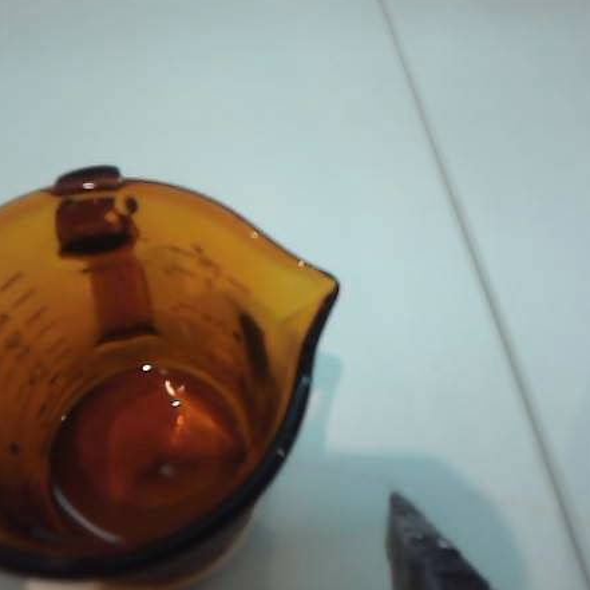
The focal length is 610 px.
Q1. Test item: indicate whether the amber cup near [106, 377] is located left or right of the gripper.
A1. Left.

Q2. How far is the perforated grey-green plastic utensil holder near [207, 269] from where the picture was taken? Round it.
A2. This image doesn't seem to have a perforated grey-green plastic utensil holder in it.

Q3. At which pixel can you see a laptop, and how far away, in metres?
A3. I can't see the laptop here.

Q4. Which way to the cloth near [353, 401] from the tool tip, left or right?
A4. I don't see the cloth anywhere in the frame.

